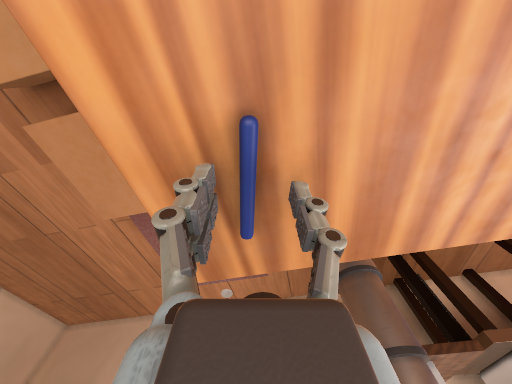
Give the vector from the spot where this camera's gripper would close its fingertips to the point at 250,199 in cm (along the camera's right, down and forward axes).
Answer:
(-0.3, 0.5, 1.4)

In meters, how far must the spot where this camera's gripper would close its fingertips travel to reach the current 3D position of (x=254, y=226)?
0.061

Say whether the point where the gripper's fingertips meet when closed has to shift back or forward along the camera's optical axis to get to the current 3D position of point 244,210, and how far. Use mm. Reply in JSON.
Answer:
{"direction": "forward", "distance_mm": 20}

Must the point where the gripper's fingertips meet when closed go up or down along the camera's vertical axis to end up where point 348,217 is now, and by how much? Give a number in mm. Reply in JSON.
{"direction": "down", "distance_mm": 24}

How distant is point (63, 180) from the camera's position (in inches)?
40.64

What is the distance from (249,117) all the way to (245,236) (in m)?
0.111

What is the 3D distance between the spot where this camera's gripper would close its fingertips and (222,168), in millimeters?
37

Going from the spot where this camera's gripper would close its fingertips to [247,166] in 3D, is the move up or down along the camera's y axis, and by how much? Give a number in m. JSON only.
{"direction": "up", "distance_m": 0.022}

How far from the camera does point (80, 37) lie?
11.0 centimetres

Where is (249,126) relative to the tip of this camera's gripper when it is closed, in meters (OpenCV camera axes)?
(-0.002, -0.047, -0.020)

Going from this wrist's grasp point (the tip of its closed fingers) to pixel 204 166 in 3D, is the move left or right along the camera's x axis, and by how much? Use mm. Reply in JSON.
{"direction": "left", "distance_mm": 34}

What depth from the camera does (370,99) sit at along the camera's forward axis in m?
0.131

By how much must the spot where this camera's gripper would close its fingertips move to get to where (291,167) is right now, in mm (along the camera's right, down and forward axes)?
(32, -23, 13)

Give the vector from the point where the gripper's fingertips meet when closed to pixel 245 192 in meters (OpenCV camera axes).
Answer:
(-0.007, -0.002, 0.010)

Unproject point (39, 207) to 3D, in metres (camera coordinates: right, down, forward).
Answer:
(-1.321, 0.095, 1.130)

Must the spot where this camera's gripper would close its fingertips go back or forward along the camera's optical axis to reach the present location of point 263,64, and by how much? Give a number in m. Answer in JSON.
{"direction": "back", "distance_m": 0.027}

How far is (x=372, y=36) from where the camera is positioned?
0.112m

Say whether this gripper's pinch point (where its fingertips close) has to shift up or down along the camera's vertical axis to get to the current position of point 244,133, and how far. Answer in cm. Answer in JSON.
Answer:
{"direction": "up", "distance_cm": 4.3}

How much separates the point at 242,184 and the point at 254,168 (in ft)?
0.056
